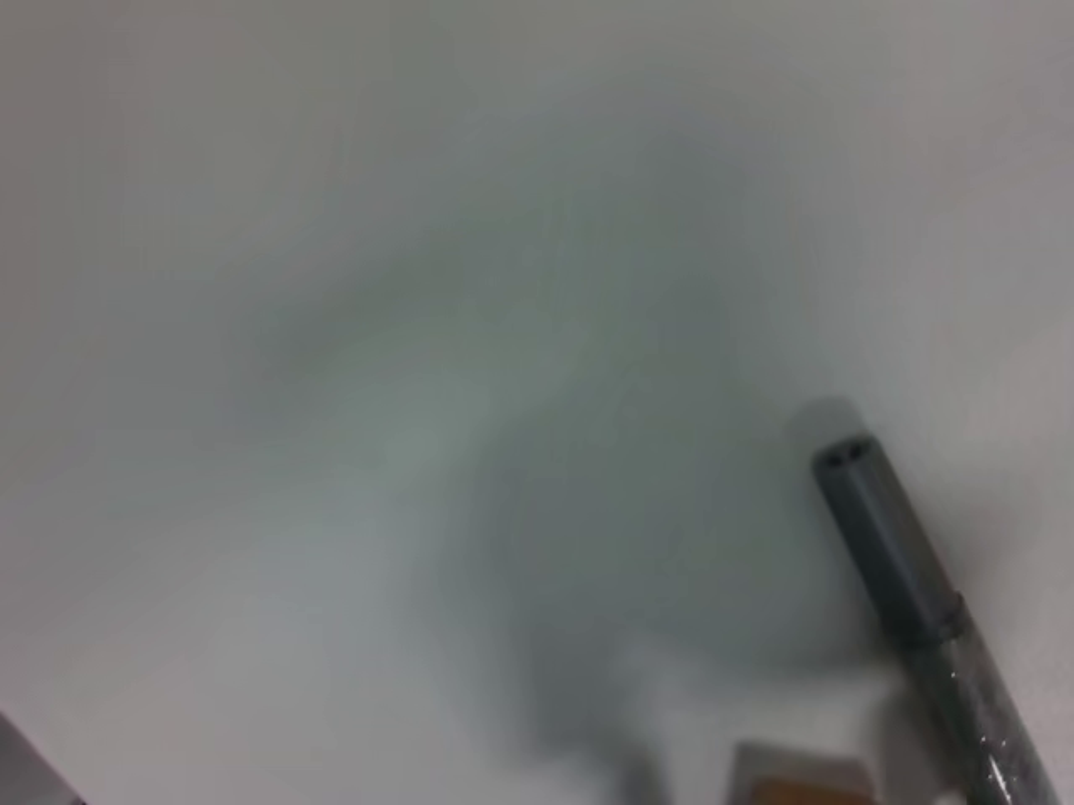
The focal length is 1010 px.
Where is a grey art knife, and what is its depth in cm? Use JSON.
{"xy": [907, 579], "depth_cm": 15.8}
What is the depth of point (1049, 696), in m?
0.173
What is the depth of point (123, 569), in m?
0.189
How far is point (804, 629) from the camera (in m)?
0.176
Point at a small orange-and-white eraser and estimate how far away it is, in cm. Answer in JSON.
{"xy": [801, 777], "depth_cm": 18.2}
